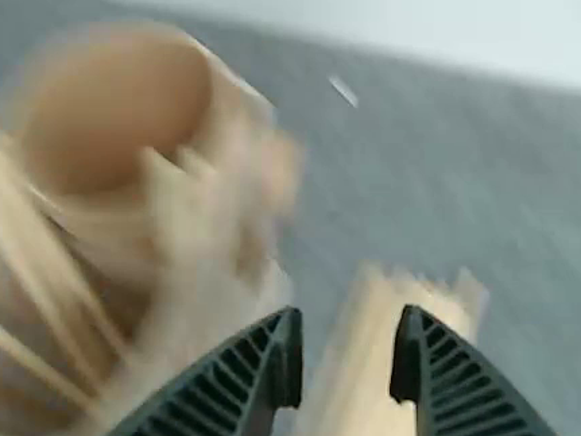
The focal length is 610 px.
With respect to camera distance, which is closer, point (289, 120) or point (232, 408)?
point (232, 408)

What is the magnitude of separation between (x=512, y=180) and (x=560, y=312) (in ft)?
0.377

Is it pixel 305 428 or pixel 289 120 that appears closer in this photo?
pixel 305 428

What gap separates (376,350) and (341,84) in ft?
0.830

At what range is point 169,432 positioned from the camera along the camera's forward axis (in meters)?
0.095

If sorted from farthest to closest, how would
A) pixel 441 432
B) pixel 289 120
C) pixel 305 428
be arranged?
1. pixel 289 120
2. pixel 305 428
3. pixel 441 432

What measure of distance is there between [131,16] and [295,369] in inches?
21.92

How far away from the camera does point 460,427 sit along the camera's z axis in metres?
0.092

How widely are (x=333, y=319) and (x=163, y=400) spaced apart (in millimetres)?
281

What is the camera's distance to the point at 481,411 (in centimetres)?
9.3

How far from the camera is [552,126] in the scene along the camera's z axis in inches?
18.65

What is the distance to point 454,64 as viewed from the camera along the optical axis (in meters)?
0.526

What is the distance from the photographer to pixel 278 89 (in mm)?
525

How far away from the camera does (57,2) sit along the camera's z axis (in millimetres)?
629

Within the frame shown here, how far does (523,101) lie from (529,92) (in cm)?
1.2

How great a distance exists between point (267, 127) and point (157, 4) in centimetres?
19.9

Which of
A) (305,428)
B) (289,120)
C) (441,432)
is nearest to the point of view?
(441,432)

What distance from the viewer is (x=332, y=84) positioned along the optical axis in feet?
1.720

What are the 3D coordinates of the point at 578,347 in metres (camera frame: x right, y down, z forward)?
(0.172, 0.077, 0.352)

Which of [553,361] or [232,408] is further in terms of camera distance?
[553,361]

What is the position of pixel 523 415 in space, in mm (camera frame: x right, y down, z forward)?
(36, 30, 91)

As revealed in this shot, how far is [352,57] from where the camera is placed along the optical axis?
0.543 metres

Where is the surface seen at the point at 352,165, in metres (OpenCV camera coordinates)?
(0.047, -0.040, 0.463)
